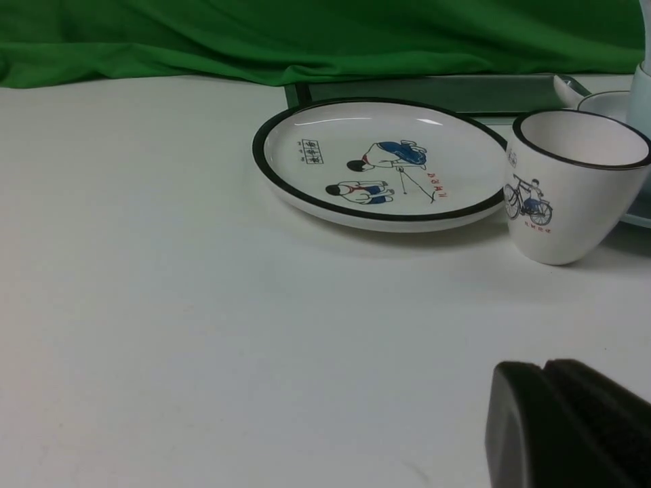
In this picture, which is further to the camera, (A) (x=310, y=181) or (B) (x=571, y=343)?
(A) (x=310, y=181)

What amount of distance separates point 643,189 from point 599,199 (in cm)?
9.9

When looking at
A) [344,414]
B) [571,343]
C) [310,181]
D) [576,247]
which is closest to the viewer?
[344,414]

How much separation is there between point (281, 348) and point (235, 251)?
86 millimetres

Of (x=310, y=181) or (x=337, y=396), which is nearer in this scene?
(x=337, y=396)

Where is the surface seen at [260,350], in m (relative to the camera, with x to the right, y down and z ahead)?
(-0.033, 0.053, 0.306)

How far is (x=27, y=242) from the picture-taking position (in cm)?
36.5

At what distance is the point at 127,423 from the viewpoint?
0.869ft

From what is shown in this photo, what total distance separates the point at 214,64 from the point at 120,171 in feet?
0.64

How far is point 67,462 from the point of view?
0.811 feet

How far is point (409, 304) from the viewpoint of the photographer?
0.34 metres

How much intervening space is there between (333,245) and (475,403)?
136 mm

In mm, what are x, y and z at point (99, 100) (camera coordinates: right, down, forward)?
(-200, -127, 539)

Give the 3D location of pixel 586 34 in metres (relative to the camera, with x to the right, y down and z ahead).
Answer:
(0.267, -0.215, 0.644)

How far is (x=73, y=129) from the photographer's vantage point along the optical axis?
1.614 ft

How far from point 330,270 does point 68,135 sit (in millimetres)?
260

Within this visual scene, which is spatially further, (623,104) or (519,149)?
(623,104)

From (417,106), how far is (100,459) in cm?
37.0

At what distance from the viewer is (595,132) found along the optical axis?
1.237 feet

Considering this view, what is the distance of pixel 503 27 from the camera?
2.036 ft

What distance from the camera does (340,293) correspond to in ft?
1.14

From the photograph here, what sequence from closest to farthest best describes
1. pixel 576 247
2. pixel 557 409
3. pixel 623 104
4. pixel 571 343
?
pixel 557 409 → pixel 571 343 → pixel 576 247 → pixel 623 104

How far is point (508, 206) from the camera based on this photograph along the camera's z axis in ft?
1.22
